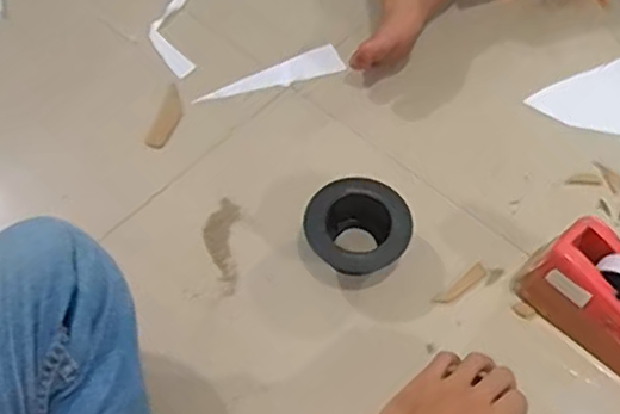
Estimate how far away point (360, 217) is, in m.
0.70
